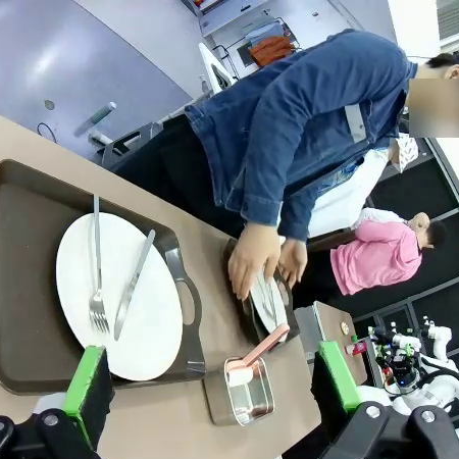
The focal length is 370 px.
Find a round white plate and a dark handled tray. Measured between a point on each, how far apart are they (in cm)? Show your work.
Round white plate: at (145, 351), depth ≈ 52.3 cm
Dark handled tray: at (37, 351), depth ≈ 38.3 cm
Gap in the image plane ≈ 10.9 cm
Depth gap = 52.3 - 38.3 = 14.0 cm
Total distance = √(gap in the image plane² + depth gap²) = √(10.9² + 14.0²) = 17.7 cm
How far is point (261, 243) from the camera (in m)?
0.768
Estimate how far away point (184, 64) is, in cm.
342.1
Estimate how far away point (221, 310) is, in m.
0.811
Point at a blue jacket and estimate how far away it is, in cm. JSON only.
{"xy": [276, 133], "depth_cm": 72.1}
